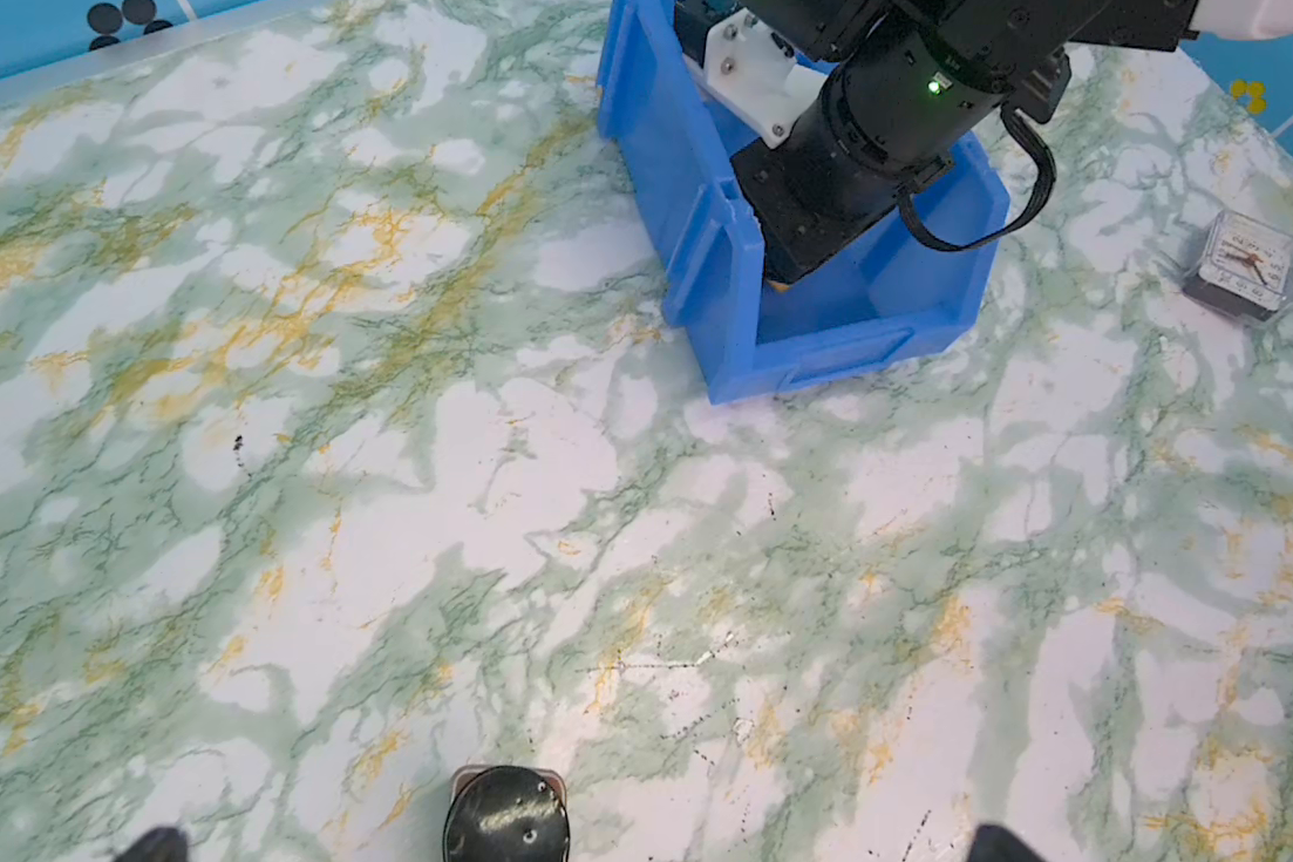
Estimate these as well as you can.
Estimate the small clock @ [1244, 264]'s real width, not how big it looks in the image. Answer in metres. 0.064 m
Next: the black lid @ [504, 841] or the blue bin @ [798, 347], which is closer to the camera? the black lid
